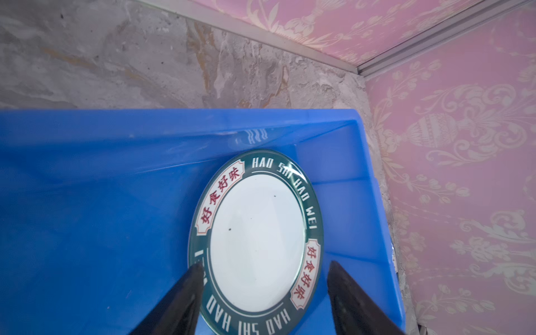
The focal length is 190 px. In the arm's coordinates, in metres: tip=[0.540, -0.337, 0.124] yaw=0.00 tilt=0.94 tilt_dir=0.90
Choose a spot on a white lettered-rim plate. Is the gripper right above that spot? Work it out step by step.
White lettered-rim plate: pixel (257, 231)
Where the gripper would land: (201, 249)
Error right in the picture ~ 0.065 m
Error up in the picture ~ 0.008 m
Picture right, in the arm's axes = (cos(yaw), sin(yaw)) = (cos(0.00), sin(0.00)) = (1.000, 0.000)
Picture up, in the arm's axes = (-sin(yaw), cos(yaw)) = (0.000, 1.000)
Move = error right * picture right + error up * picture up = 0.065 * (1.000, 0.000) + 0.008 * (0.000, 1.000) = (0.065, 0.008) m
New position = tip + move = (0.540, -0.337) + (0.065, 0.008) = (0.605, -0.329) m
Length of the move = sqrt(0.065**2 + 0.008**2) = 0.065 m
Lined up (within 0.02 m)? 0.065 >= 0.02, so no
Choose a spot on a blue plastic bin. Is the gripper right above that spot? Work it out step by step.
Blue plastic bin: pixel (77, 200)
Where the gripper would land: (201, 249)
Error right in the picture ~ -0.079 m
Error up in the picture ~ 0.035 m
Picture right, in the arm's axes = (cos(yaw), sin(yaw)) = (cos(0.00), sin(0.00)) = (1.000, 0.000)
Picture up, in the arm's axes = (-sin(yaw), cos(yaw)) = (0.000, 1.000)
Move = error right * picture right + error up * picture up = -0.079 * (1.000, 0.000) + 0.035 * (0.000, 1.000) = (-0.079, 0.035) m
New position = tip + move = (0.540, -0.337) + (-0.079, 0.035) = (0.461, -0.302) m
Length of the move = sqrt((-0.079)**2 + 0.035**2) = 0.086 m
Lined up (within 0.02 m)? 0.086 >= 0.02, so no
